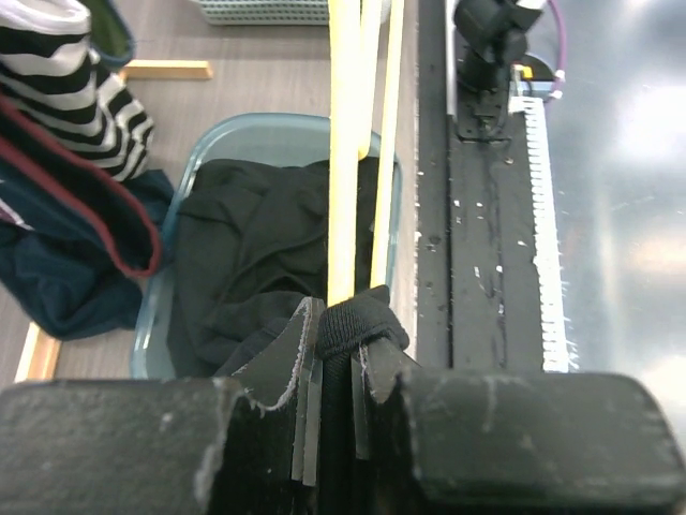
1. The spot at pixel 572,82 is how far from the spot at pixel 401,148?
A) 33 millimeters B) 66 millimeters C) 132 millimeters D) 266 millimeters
D
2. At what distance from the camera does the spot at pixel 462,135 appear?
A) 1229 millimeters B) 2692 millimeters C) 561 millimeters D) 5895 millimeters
C
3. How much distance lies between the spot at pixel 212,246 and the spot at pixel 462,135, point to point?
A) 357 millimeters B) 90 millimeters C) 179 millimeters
A
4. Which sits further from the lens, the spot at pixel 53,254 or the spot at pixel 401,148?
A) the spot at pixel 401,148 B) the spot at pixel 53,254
A
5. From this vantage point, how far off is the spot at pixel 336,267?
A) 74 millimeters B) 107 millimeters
B
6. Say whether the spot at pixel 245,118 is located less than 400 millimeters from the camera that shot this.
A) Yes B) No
B
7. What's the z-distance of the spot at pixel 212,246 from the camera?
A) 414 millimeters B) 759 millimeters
A
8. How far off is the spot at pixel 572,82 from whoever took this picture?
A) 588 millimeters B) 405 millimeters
A
